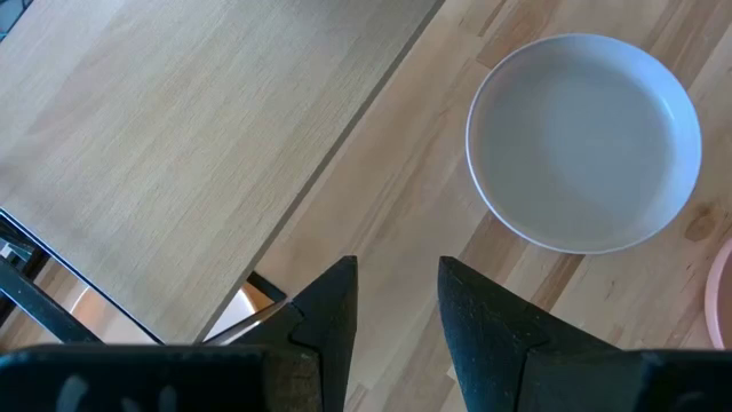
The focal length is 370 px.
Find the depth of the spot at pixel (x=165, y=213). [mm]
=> 192 millimetres
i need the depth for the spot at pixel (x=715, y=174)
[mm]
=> 310 millimetres
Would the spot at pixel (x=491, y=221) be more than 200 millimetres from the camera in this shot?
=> yes
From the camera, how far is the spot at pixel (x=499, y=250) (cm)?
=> 32 centimetres
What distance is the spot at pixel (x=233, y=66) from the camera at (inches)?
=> 8 inches
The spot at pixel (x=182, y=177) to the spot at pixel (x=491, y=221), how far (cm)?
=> 24 centimetres
